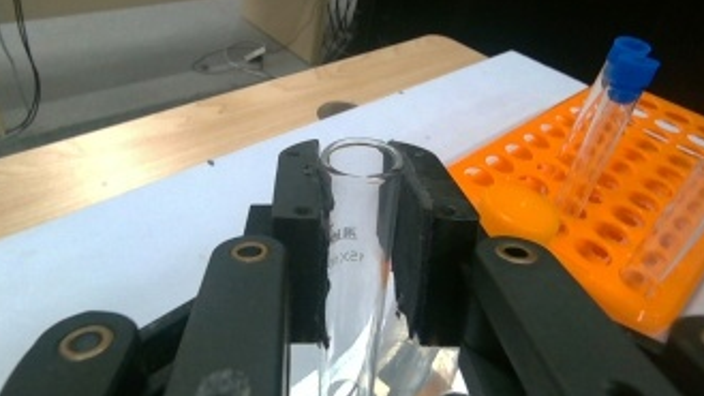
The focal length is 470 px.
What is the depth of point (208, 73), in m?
1.816
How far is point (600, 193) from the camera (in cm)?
26.4
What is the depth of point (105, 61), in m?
1.809
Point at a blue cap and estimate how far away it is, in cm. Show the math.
Location: (632, 69)
Edges: (615, 101), (638, 55)
Size in the image = sqrt((638 - 615)^2 + (101 - 55)^2) = 51 px
True size: about 2.3 cm
Depth = focal length * true size / size in the image = 470 * 2.3 / 51 = 21.2 cm
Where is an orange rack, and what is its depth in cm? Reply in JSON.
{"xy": [672, 138], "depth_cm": 32.2}
